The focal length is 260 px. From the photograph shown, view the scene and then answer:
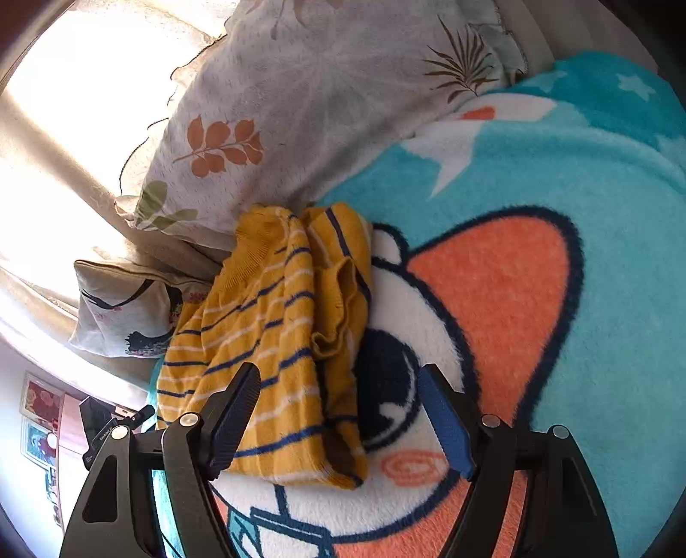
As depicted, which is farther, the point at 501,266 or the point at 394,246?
the point at 394,246

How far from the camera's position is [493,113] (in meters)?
0.144

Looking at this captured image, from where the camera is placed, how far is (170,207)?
0.808ft

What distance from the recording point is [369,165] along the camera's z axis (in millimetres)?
230

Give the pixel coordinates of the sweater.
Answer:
(275, 344)

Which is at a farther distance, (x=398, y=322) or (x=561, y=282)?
(x=398, y=322)

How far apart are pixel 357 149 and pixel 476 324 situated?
0.625 feet

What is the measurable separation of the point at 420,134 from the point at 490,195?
0.313 feet

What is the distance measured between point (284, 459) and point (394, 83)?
11.05 inches

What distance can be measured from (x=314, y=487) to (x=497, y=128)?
0.268 meters

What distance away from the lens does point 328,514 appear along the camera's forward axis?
0.124 meters

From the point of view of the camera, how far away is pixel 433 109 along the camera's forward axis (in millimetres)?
193

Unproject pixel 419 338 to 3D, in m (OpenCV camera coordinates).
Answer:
(0.045, 0.025, 0.143)

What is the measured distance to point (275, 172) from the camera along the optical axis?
0.234m

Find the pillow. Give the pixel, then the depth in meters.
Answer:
(300, 107), 0.177 meters

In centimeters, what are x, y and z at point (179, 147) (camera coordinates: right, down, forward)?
(-15.3, -14.1, 18.9)

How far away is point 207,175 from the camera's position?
0.219m

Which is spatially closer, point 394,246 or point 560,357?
point 560,357

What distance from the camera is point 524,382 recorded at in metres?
0.093
